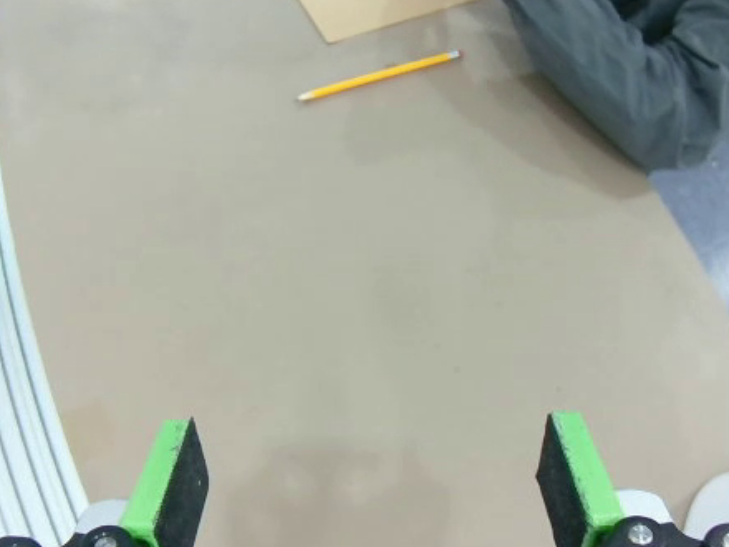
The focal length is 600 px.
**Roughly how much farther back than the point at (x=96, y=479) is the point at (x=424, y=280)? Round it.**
8 centimeters

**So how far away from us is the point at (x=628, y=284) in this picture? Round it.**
52 centimeters

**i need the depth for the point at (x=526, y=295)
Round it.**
51 centimeters

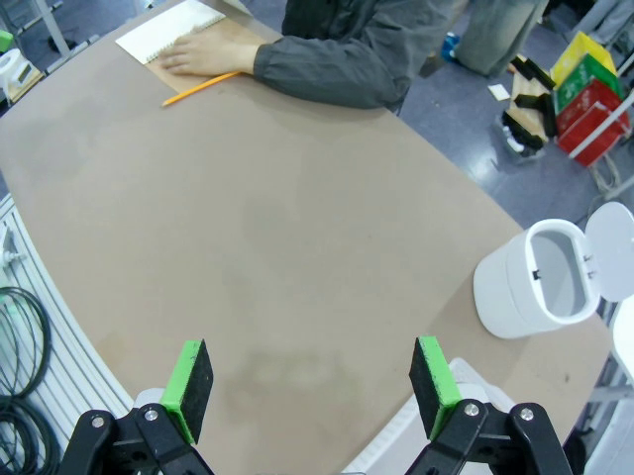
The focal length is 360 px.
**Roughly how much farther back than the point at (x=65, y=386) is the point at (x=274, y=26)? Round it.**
131 centimeters

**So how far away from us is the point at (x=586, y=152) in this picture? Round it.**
166 centimeters

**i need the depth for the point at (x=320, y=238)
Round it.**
49 centimeters

